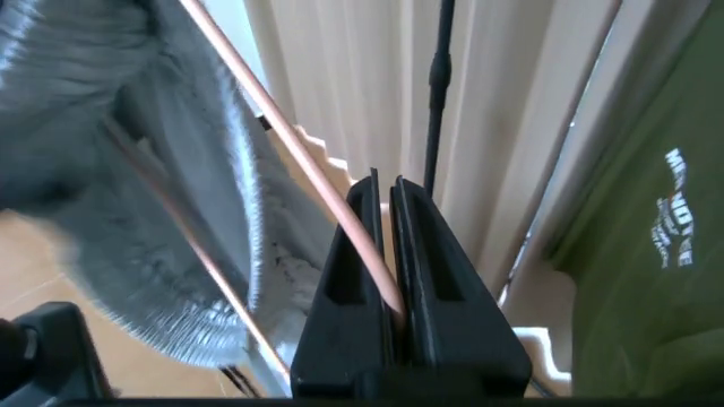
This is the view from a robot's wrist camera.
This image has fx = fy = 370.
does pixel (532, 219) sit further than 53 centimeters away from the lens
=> Yep
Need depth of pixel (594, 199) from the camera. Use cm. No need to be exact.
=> Looks like 65 centimeters.
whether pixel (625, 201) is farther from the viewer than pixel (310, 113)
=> Nope
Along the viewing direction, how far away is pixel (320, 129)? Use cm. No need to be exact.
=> Its depth is about 146 centimeters.
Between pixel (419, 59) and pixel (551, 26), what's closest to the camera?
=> Pixel (551, 26) is closer.
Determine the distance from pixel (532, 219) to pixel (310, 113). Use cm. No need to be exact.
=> About 92 centimeters apart.
